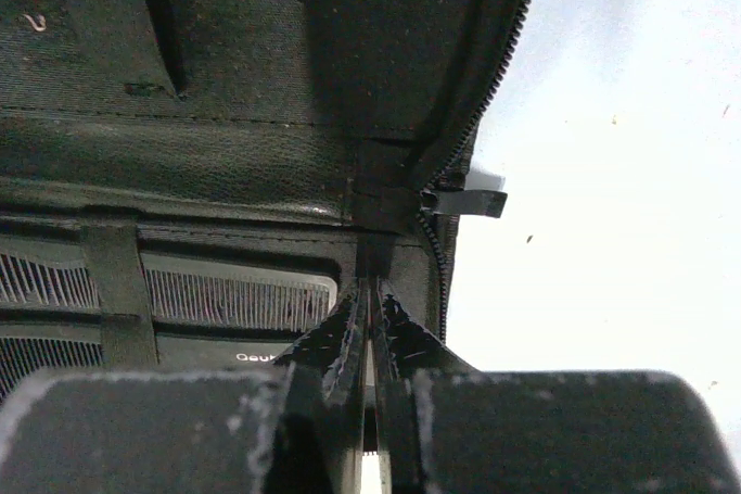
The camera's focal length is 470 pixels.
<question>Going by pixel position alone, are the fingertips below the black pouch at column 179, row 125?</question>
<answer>Yes.</answer>
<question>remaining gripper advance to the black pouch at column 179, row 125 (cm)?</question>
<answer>2.4 centimetres in the pointing direction.</answer>
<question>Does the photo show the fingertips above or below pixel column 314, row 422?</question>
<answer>The fingertips appear above pixel column 314, row 422 in the photo.</answer>
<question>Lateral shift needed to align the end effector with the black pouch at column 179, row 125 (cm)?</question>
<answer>My estimate is 5.3 centimetres to the left.</answer>
